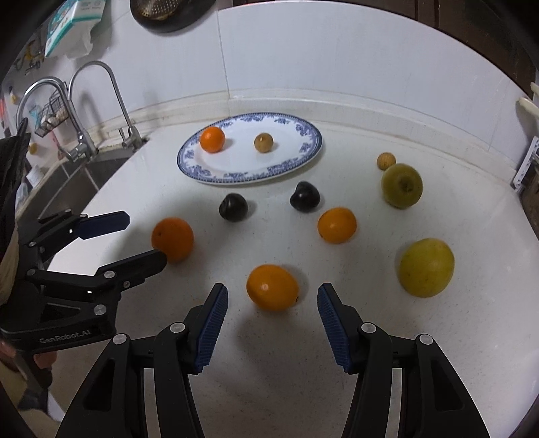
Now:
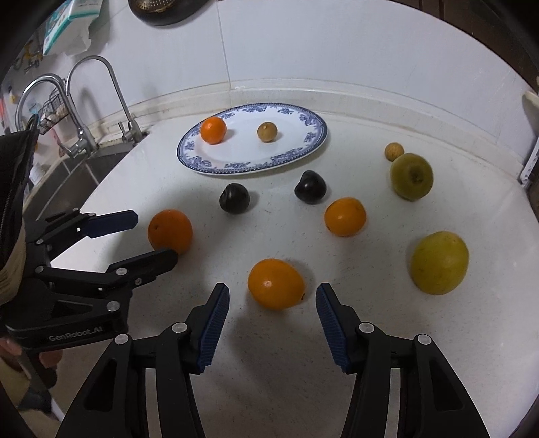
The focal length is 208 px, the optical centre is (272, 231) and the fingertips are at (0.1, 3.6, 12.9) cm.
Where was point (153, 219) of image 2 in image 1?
[157, 227]
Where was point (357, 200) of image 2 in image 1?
[348, 210]
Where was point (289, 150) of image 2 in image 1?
[285, 161]
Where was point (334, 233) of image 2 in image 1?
[326, 240]
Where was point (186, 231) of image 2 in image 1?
[188, 237]
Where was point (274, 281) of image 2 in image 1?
[271, 284]
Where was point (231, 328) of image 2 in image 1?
[231, 328]
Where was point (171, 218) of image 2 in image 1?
[174, 225]
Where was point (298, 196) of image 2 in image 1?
[293, 205]
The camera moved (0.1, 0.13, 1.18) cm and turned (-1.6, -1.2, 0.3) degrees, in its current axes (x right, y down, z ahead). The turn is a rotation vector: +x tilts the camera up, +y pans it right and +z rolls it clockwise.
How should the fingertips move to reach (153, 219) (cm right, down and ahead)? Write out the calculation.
In image 1: (157, 227)
Lens distortion: too large to triangulate
Depth ≈ 15.3 cm
Right of the camera ≈ -10.0 cm
Down from the camera ≈ -1.0 cm
From the fingertips = (right, down, depth) − fingertips = (-10.0, -1.0, 15.3) − (0.1, 3.6, 12.9) = (-10.1, -4.6, 2.4) cm
Would closing now pinch that exact spot? no
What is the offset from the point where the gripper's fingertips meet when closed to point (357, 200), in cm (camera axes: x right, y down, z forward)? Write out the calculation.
In image 1: (348, 210)
Lens distortion: small
With the camera's turn undone = (348, 210) rotated by (1.6, 1.2, -0.3) degrees = (353, 204)
Parallax in x = 353 − 357 = -4 px, too small to triangulate
Depth ≈ 15.5 cm
Right of the camera ≈ 6.7 cm
Down from the camera ≈ -2.4 cm
From the fingertips = (right, down, depth) − fingertips = (6.7, -2.4, 15.5) − (0.1, 3.6, 12.9) = (6.6, -6.0, 2.6) cm
Would closing now pinch that exact spot? no
